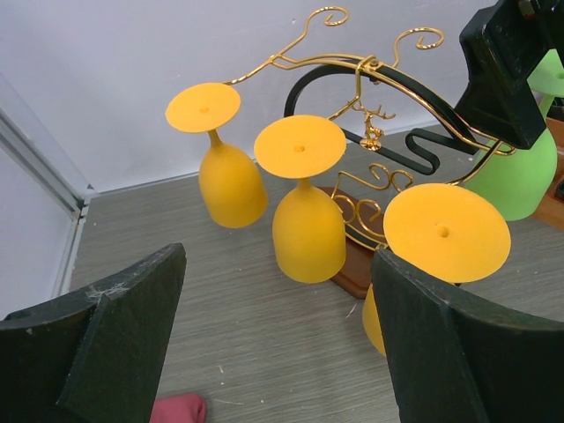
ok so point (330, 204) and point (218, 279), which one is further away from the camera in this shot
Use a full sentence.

Between point (330, 204) and point (218, 279), the object deeper in the scene is point (218, 279).

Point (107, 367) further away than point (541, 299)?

No

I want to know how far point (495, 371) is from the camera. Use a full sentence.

The estimated depth of point (495, 371) from the camera is 64 millimeters.

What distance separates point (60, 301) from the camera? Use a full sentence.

The distance from the camera to point (60, 301) is 84 millimeters.

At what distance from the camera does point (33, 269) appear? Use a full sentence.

The distance from the camera to point (33, 269) is 566 millimeters.

